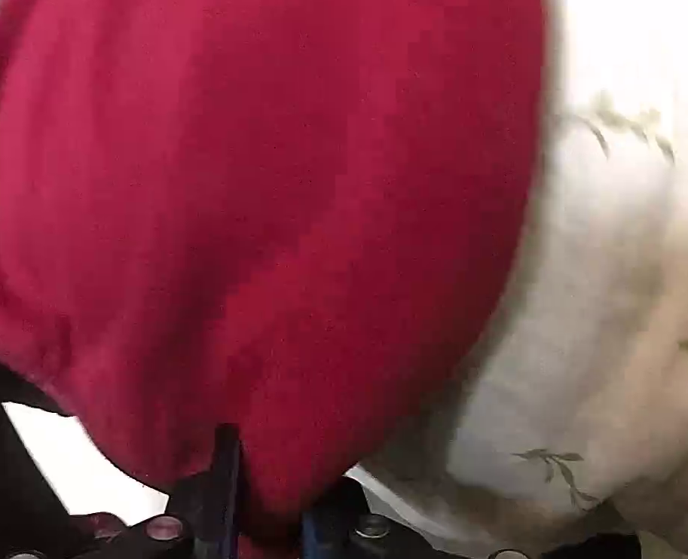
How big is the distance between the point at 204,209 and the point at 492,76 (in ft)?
0.21

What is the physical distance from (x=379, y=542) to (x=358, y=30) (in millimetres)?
91

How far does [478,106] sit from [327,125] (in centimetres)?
2.9

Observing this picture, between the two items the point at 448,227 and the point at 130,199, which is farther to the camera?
the point at 130,199

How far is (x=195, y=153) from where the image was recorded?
0.09 metres

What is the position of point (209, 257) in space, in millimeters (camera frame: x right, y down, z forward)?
(-28, -5, 96)

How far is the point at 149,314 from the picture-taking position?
10.2 centimetres

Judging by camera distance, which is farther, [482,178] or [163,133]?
[163,133]

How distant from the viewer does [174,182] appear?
96mm

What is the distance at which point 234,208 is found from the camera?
92 mm

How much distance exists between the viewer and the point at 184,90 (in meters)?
0.10

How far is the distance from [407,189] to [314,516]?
6.0cm

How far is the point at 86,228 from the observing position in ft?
0.36

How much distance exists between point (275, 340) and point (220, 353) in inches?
0.66

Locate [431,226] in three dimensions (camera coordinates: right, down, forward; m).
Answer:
(0.014, -0.009, 0.073)

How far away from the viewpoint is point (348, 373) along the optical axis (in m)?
0.08

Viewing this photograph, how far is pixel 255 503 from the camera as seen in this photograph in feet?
0.28

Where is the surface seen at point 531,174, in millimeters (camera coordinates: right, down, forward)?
(32, -17, 71)

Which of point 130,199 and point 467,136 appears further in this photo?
point 130,199

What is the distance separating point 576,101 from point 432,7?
0.095ft

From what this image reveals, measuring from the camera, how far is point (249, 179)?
90 mm
